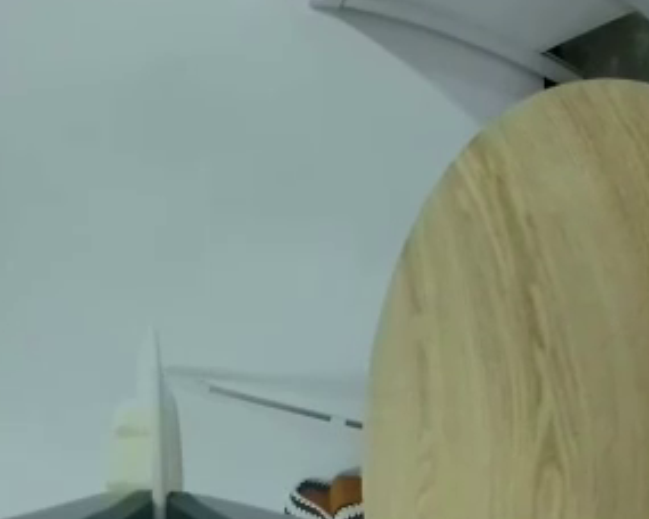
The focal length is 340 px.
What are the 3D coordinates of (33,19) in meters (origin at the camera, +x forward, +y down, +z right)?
(0.631, -0.701, -0.668)

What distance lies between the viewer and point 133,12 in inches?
27.96

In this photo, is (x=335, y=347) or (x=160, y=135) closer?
(x=160, y=135)

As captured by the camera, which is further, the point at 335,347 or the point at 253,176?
the point at 335,347

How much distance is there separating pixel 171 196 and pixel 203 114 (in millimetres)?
212

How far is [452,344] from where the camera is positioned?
406mm

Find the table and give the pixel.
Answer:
(606, 390)

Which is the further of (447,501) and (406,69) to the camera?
(406,69)

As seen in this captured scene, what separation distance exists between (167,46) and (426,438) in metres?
0.94

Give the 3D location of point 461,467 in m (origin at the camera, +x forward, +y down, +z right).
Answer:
(0.331, 0.197, 0.153)

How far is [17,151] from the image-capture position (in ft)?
2.16

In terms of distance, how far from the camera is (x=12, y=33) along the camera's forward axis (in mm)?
616

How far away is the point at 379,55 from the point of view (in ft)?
2.89

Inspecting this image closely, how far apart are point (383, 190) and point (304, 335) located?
16.50 inches

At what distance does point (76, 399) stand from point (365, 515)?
33.60 inches

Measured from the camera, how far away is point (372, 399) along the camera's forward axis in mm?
565

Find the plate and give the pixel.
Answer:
[158,435]

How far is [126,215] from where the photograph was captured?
0.76m

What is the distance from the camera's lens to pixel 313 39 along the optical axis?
835 millimetres
